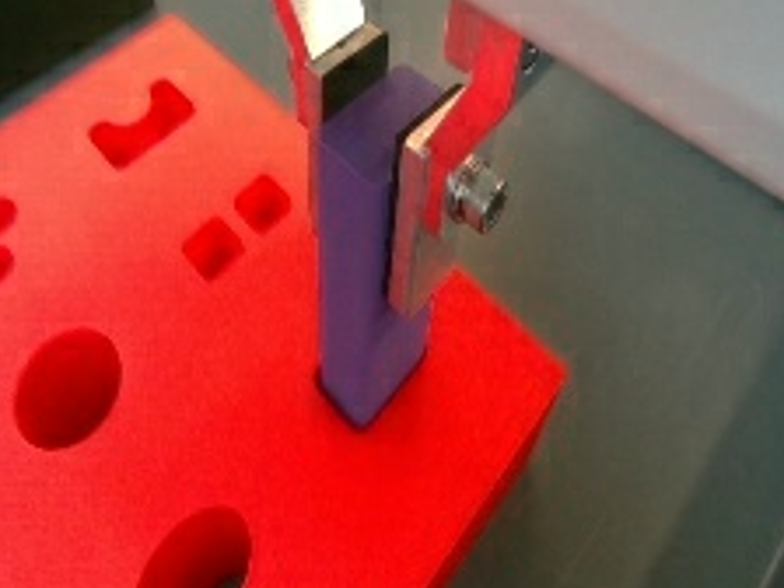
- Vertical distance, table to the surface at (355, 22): 5.0 inches
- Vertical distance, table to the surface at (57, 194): 2.0 inches
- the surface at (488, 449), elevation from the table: 1.9 inches
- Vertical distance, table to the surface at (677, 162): 0.0 inches
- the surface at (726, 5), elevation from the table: 6.7 inches
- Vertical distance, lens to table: 8.1 inches
